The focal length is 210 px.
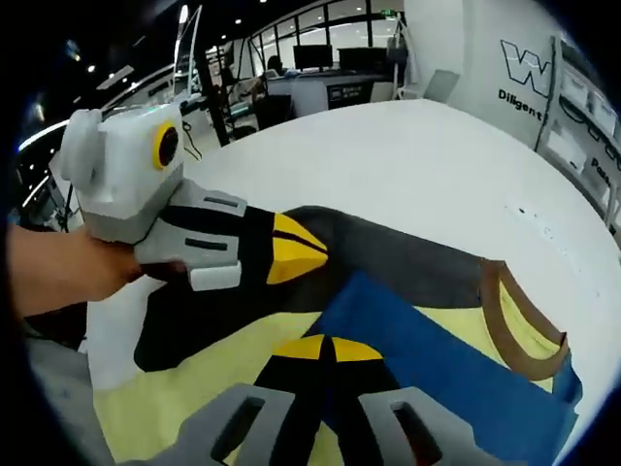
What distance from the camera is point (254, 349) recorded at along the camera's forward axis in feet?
0.359

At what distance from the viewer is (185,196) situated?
12.1 cm

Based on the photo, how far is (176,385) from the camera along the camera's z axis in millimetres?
88

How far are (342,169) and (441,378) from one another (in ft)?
0.798

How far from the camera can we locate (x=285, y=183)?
239 millimetres

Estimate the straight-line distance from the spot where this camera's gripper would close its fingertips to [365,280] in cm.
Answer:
3.8

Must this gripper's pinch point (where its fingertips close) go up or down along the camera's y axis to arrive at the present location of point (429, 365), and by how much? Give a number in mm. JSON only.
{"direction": "down", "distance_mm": 19}

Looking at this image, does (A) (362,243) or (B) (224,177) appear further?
(B) (224,177)

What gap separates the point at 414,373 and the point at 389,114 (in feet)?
1.761

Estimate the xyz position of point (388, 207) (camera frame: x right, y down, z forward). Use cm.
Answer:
(6.8, -3.6, 19.7)

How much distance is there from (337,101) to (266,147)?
1.786 m

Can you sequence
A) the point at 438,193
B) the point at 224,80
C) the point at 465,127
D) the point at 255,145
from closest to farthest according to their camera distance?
the point at 438,193 < the point at 255,145 < the point at 465,127 < the point at 224,80

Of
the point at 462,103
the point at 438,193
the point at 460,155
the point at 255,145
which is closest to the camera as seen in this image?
the point at 438,193

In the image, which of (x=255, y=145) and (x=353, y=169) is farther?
(x=255, y=145)

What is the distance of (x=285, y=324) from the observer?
12.4 centimetres

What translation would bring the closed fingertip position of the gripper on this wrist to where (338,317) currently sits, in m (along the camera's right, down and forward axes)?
(0.000, -0.007, -0.002)

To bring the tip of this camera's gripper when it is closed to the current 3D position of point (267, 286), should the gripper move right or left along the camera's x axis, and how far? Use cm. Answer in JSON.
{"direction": "left", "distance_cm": 5.1}

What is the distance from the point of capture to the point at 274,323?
0.123 meters

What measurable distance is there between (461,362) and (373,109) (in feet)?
1.874

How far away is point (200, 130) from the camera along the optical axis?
3338 millimetres

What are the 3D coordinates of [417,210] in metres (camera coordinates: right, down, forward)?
(0.099, -0.033, 0.192)

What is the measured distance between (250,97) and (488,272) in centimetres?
512.7

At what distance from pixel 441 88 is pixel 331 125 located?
178.6 centimetres

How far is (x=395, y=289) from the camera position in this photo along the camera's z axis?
13.3 cm

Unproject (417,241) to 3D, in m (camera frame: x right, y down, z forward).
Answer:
(0.082, -0.001, 0.162)

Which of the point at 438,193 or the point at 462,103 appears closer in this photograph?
the point at 438,193

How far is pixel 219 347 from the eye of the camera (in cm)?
11.0
